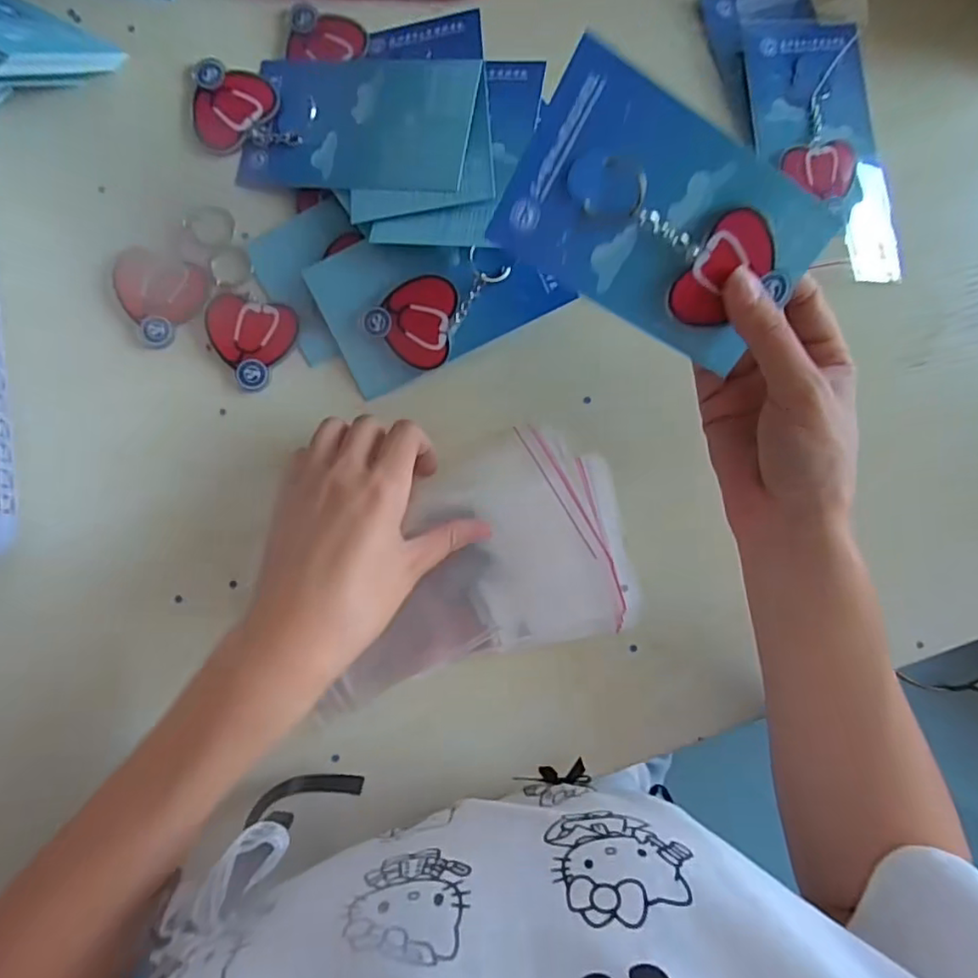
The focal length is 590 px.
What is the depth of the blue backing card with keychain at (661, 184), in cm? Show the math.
Opposite edges: (538, 124), (786, 304)
Physical size: about 12.9 cm
Apparent size = sqrt((786 - 538)^2 + (304 - 124)^2) = 306 px
Distance from the camera = focal length * physical size / apparent size = 590 * 12.9 / 306 = 24.9 cm
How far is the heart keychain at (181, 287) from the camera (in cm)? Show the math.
Opposite edges: (115, 296), (235, 225)
Physical size: about 7.9 cm
Apparent size = sqrt((235 - 115)^2 + (296 - 225)^2) = 139 px
Distance from the camera = focal length * physical size / apparent size = 590 * 7.9 / 139 = 33.5 cm
